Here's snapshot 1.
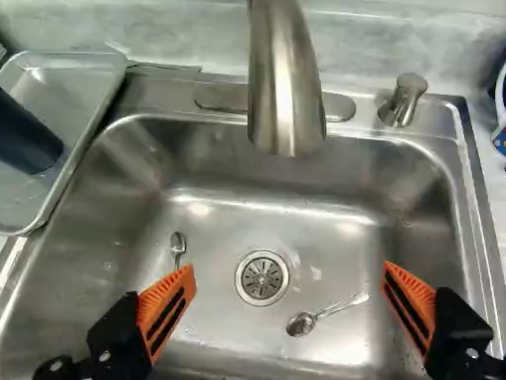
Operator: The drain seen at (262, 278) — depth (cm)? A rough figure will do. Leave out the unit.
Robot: 48
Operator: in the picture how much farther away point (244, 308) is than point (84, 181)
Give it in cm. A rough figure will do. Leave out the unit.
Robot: 6
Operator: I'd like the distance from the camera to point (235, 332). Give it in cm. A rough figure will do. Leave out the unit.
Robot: 44
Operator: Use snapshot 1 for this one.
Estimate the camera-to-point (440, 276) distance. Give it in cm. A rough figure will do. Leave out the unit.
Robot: 28
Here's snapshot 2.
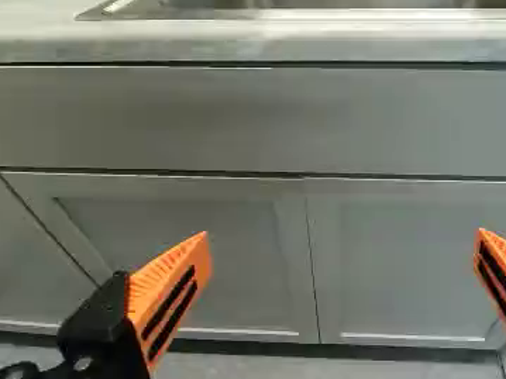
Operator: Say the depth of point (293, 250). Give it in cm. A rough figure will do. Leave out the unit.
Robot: 62
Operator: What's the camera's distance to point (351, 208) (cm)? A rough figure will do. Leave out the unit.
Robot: 50
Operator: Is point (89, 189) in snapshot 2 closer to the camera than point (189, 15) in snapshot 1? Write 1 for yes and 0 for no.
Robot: 0
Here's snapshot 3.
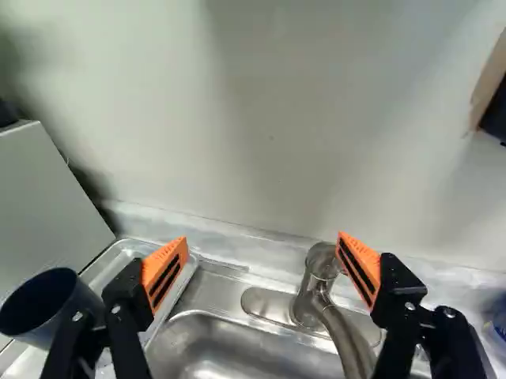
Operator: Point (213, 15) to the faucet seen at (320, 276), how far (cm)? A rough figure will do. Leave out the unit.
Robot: 35
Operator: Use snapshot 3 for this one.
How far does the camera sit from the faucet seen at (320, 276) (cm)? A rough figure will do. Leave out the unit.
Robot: 26
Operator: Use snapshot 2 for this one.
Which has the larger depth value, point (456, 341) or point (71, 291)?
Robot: point (71, 291)
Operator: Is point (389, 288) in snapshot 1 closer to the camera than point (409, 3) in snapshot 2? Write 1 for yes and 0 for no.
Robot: 1
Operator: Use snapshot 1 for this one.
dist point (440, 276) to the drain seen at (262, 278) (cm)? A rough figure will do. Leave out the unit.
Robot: 32
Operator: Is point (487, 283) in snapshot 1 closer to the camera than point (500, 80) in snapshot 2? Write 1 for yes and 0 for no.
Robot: 1
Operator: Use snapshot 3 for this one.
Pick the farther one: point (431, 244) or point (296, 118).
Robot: point (431, 244)
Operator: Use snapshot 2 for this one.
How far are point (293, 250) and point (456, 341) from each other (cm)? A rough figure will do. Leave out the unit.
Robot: 52
